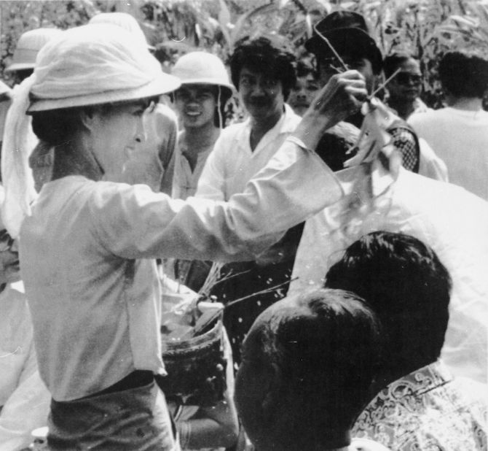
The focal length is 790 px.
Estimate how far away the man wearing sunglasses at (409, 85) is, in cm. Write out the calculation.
Edges: (393, 53), (406, 119)
Real span ≈ 21.8 cm
Span in the image = sqrt((406 - 393)^2 + (119 - 53)^2) = 67 px
Distance = focal length * real span / span in the image = 790 * 21.8 / 67 = 257.0 cm
